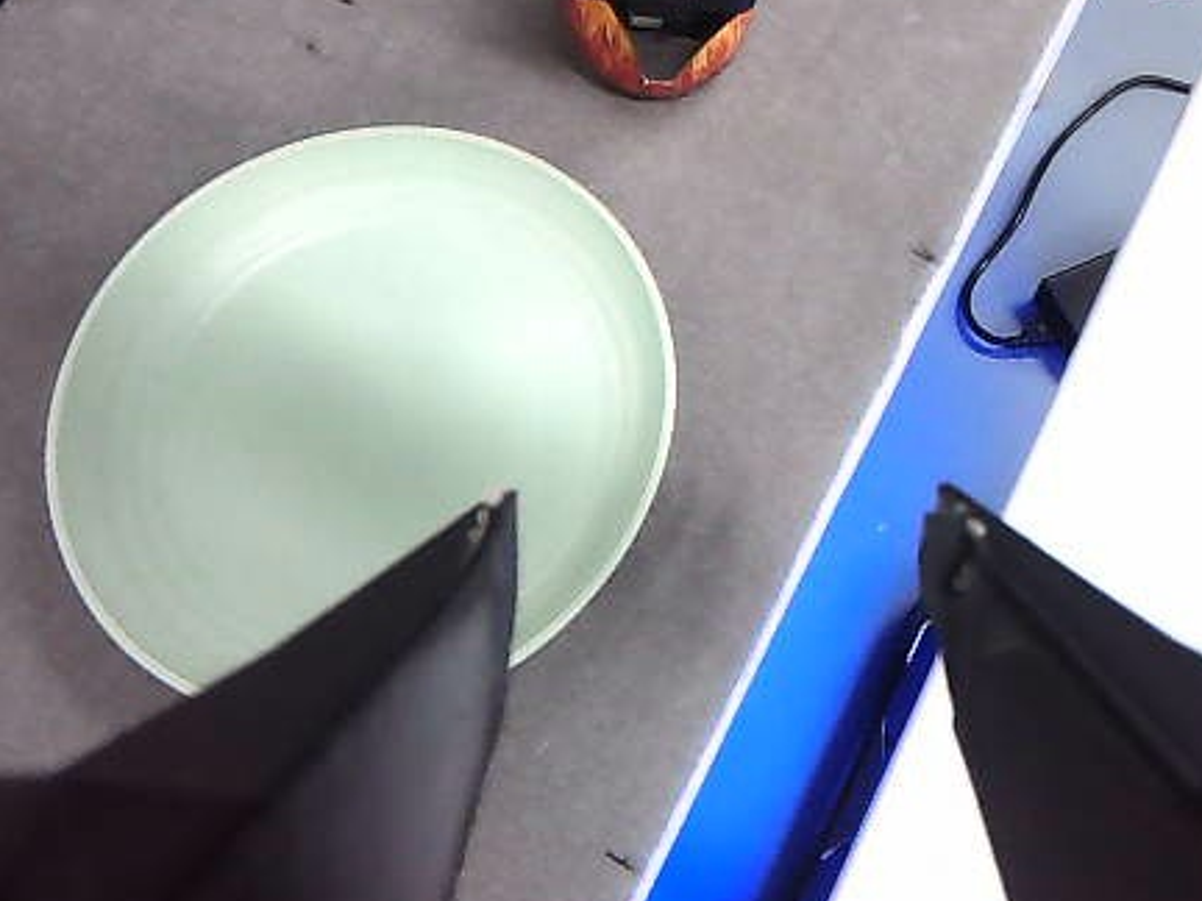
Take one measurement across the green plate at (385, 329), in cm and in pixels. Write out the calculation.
Physical span ~ 20.0 cm
Edge pixels: (48, 431), (674, 373)
Apparent span = sqrt((674 - 48)**2 + (431 - 373)**2) = 629 px
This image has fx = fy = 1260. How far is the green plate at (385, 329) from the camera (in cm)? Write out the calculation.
Depth = focal length * physical span / apparent span = 1260 * 20.0 / 629 = 40.1 cm
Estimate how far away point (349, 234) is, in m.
0.455
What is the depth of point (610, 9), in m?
0.427
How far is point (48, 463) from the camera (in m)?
0.399
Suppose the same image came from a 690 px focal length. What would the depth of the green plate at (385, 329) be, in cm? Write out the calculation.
Depth = focal length * physical span / apparent span = 690 * 20.0 / 629 = 21.9 cm
